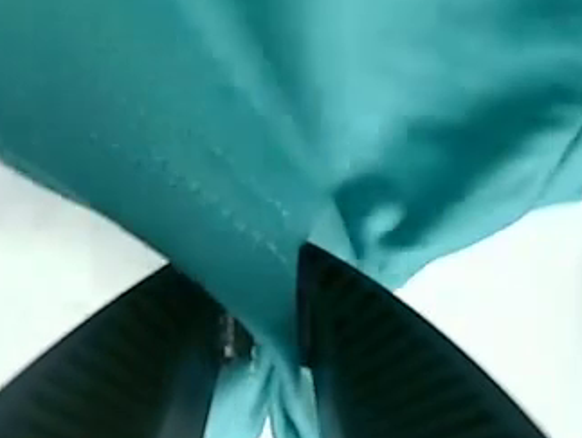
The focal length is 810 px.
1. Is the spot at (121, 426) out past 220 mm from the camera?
Nope.
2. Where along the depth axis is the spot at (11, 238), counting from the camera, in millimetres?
~180 mm.
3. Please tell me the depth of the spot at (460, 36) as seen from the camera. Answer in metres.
~0.171 m.
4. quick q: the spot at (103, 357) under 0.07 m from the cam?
Nope.
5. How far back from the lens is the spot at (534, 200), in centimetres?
~18.3 cm.
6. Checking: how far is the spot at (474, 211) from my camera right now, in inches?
~6.9 in.
